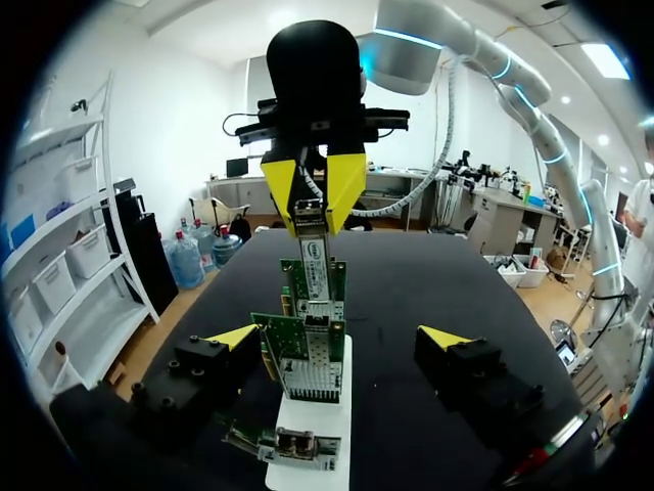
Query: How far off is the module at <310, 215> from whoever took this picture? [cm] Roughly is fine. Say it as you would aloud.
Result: Twelve centimetres.
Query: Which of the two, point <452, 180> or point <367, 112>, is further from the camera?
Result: Point <452, 180>.
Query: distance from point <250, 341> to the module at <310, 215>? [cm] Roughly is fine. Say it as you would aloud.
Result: Eight centimetres.
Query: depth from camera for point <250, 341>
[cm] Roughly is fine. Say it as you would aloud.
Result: Nine centimetres.
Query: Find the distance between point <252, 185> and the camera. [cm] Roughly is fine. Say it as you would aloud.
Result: Two hundred ninety-four centimetres.
